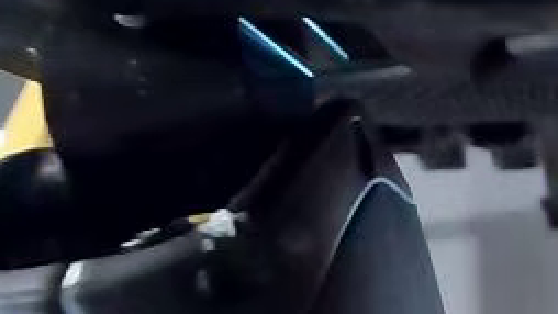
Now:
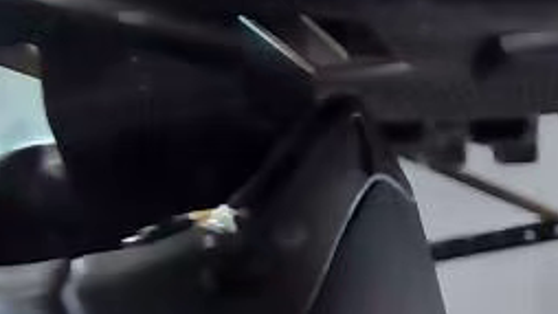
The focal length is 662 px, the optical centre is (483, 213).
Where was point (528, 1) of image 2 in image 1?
on the gripper
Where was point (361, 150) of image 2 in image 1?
on the gripper
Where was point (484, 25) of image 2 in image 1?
on the gripper
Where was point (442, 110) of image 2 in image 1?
on the gripper
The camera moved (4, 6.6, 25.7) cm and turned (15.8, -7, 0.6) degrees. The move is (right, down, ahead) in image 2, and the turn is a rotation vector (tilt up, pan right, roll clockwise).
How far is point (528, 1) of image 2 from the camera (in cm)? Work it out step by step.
In image 1: it moves with the camera, so can't triangulate
Depth by eye ~ 6.6 cm
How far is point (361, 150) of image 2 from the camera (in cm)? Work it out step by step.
In image 1: it moves with the camera, so can't triangulate
Depth by eye ~ 8.5 cm
